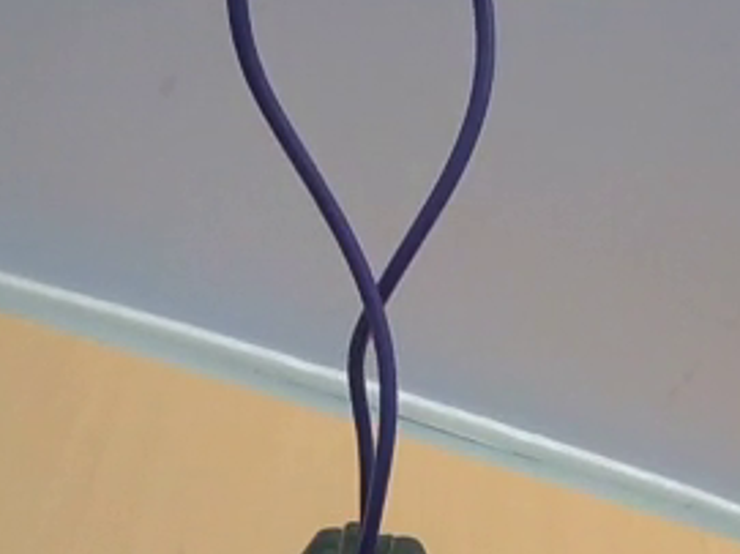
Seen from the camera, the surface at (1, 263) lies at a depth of 56.9 centimetres.
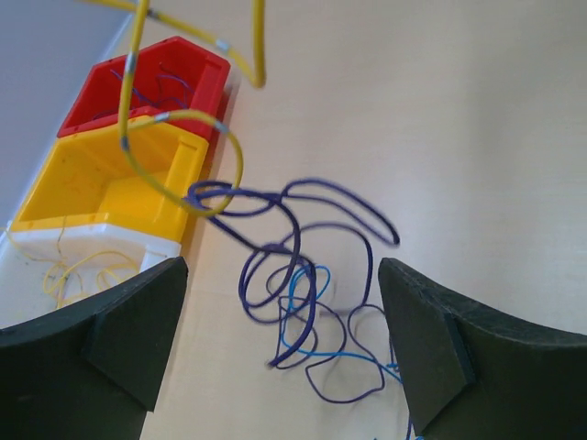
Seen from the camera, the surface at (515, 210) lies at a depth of 25.7 centimetres.
